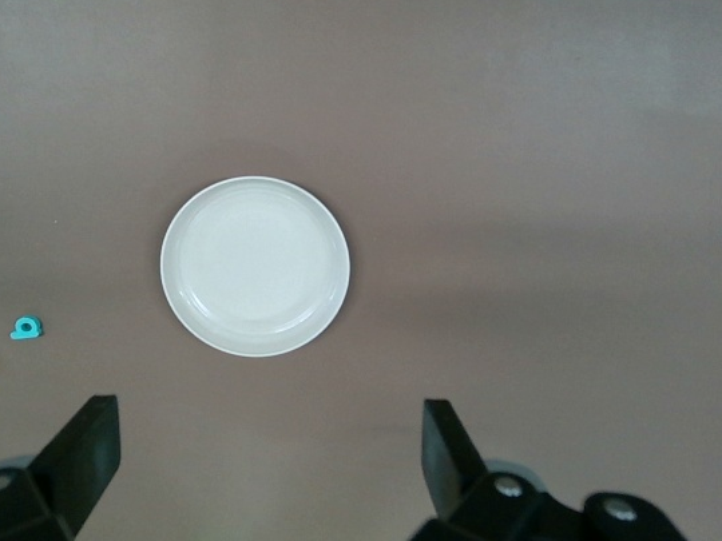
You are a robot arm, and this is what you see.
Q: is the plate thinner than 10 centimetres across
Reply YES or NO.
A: NO.
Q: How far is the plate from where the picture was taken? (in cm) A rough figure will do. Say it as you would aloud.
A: Fifty-six centimetres.
